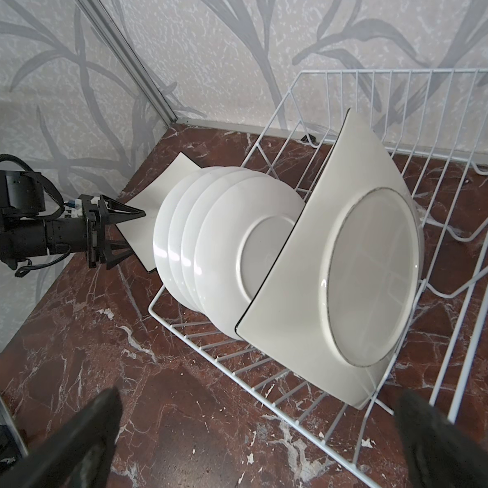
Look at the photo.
Where does the cream square plate located at (x=300, y=294) sit laterally compared with the fingertips?
A: 37mm to the right B: 37mm to the left
Answer: A
How far must I push the gripper forward so the fingertips line up with the cream square plate located at (x=300, y=294)?
A: 328mm B: 64mm C: 190mm D: 110mm
Answer: D
